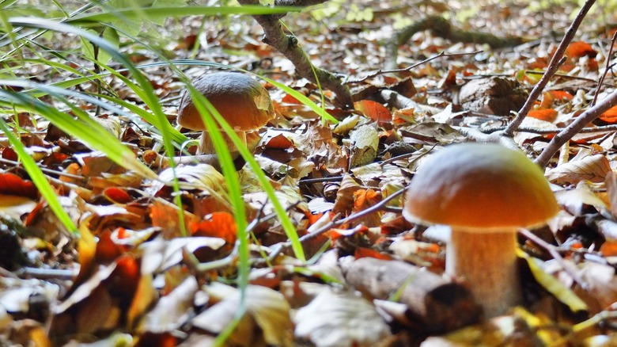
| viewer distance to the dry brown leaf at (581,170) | 22.8 in. |
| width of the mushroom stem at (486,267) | 1.3 in. |
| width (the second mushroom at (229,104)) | 3.2 in. |
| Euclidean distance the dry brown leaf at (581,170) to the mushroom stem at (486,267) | 8.0 in. |
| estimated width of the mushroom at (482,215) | 3.1 in. |
